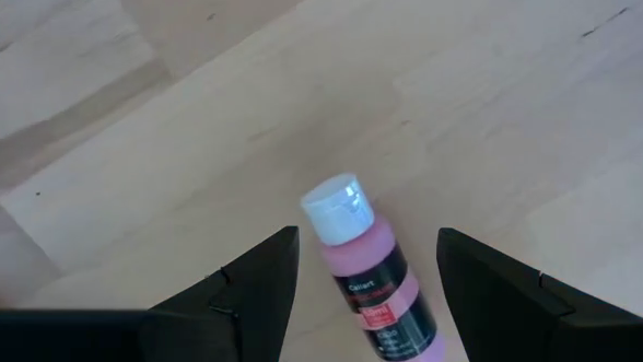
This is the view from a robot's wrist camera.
As seen in the photo, which lies farther from the camera: point (621,224) or the white cap at (337,208)?
A: the white cap at (337,208)
B: point (621,224)
Answer: B
As seen in the photo, which lies farther from the camera: point (25,46) or point (117,253)?
A: point (25,46)
B: point (117,253)
Answer: B
Does the pink paint bottle at (372,287) fall at a range of less than 30 cm from the camera?
A: No
B: Yes
Answer: B
Tell me the distance from the camera to point (342,190).
A: 14.6 cm
B: 29.0 cm
C: 20.6 cm
Answer: A
What's the distance to point (63,156) from the camera position?
A: 16.7 cm
B: 9.4 cm
Answer: A
Report the depth value at point (19,195).
A: 10.0 cm
B: 17.2 cm
Answer: B
How much distance separates the camera from point (636,156)?
A: 70.4 cm
B: 16.7 cm
C: 34.3 cm
Answer: B
